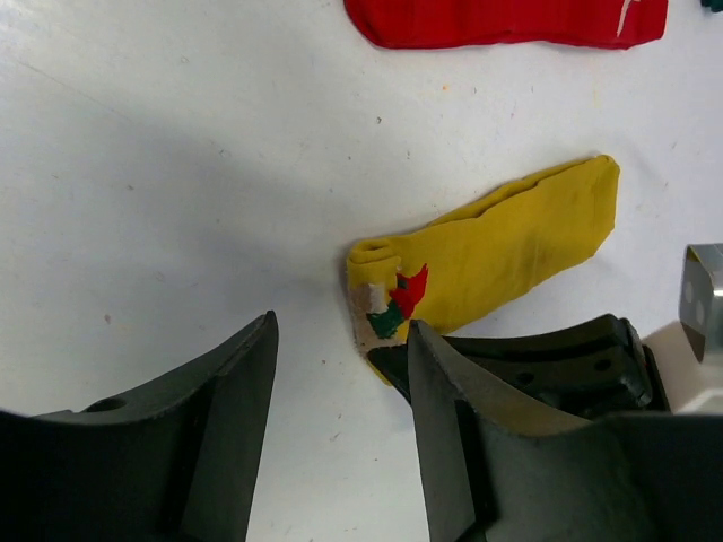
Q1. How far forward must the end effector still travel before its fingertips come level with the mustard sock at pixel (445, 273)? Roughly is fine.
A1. 8 cm

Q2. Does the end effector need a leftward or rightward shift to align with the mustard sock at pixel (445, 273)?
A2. Right

